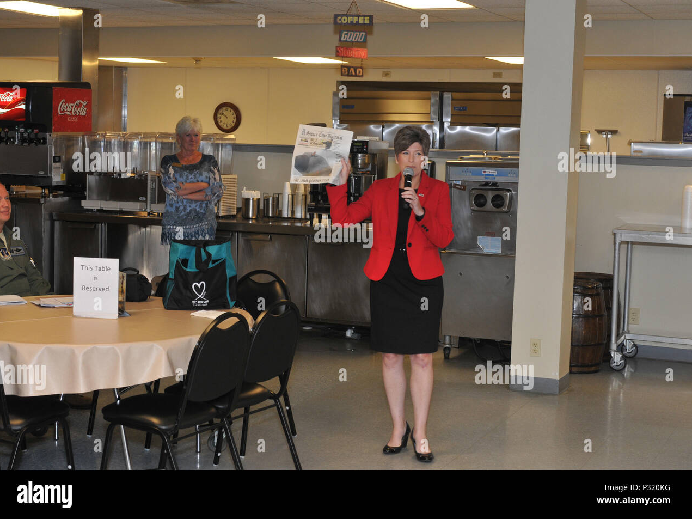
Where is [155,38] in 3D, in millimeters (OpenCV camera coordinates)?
(-2435, -2824, 10555)

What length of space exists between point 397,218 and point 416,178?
8.9 inches

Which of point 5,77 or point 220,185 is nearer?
point 220,185

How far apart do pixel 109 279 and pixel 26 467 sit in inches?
41.7

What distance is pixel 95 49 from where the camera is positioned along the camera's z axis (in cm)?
879

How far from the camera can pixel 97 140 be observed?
8180 mm

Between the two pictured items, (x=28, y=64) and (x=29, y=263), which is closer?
(x=29, y=263)

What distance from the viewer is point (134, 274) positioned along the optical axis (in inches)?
179

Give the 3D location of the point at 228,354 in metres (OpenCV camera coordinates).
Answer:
(-0.50, 0.40, 3.48)

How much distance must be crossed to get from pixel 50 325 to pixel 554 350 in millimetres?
3387

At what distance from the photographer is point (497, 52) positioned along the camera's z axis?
9028 millimetres

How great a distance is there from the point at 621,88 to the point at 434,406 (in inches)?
248

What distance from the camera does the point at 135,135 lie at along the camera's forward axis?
8205 mm

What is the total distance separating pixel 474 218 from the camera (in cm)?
660

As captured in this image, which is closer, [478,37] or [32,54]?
[478,37]

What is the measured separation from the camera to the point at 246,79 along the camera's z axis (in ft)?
39.9

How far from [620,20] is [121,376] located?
699cm

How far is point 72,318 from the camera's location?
155 inches

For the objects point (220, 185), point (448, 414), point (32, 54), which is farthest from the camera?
point (32, 54)

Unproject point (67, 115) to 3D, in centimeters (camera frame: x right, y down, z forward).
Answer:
(-270, -140, 801)

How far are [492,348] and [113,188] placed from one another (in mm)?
3770

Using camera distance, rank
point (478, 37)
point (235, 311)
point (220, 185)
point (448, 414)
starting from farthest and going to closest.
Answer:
1. point (478, 37)
2. point (220, 185)
3. point (448, 414)
4. point (235, 311)

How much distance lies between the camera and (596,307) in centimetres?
630
